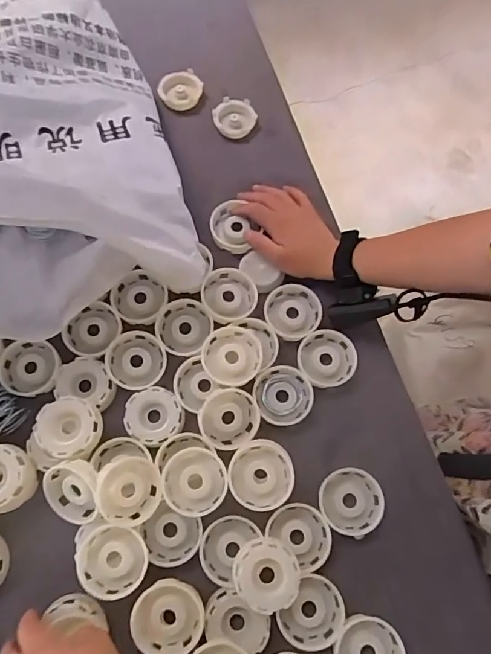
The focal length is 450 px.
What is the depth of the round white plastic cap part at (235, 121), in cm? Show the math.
Endpoints: (212, 117), (258, 117)
Actual size: about 6.3 cm
Size in the image = 258 - 212 = 46 px
Distance = focal length * actual size / size in the image = 450 * 6.3 / 46 = 61.6 cm
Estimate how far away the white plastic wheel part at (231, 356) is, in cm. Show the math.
Endpoints: (231, 324), (231, 387)
Actual size: about 7.1 cm
Size in the image = 387 - 324 = 63 px
Distance = focal length * actual size / size in the image = 450 * 7.1 / 63 = 50.7 cm
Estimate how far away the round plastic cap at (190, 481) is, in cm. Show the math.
Endpoints: (194, 447), (194, 517)
Actual size: about 7.2 cm
Size in the image = 517 - 447 = 70 px
Distance = focal length * actual size / size in the image = 450 * 7.2 / 70 = 46.3 cm
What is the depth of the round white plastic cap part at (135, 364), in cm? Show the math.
Endpoints: (104, 360), (167, 360)
Actual size: about 7.2 cm
Size in the image = 167 - 104 = 63 px
Distance = focal length * actual size / size in the image = 450 * 7.2 / 63 = 51.4 cm
